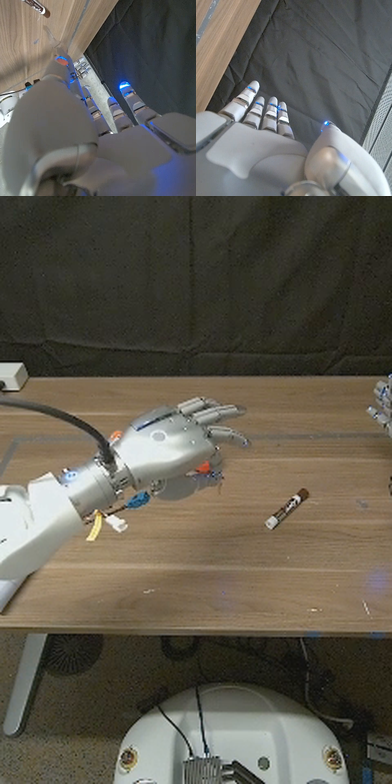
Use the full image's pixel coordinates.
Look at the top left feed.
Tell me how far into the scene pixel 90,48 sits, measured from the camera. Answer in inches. 36.5 inches
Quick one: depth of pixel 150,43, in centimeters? 67.8 centimeters
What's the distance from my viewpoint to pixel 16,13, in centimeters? 27.4 centimeters
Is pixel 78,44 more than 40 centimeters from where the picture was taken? yes
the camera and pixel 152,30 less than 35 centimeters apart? no
